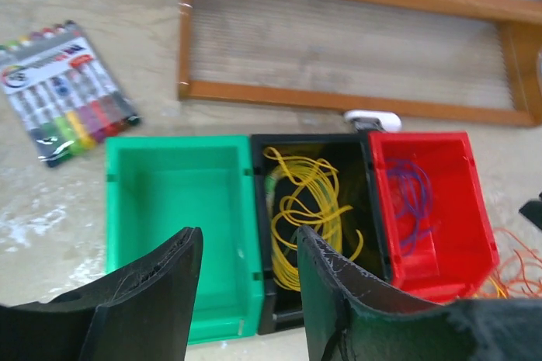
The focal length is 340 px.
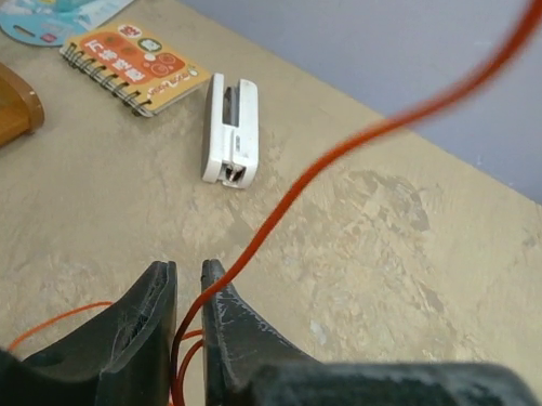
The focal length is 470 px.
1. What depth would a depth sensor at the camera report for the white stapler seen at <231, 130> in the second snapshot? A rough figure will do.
About 0.35m
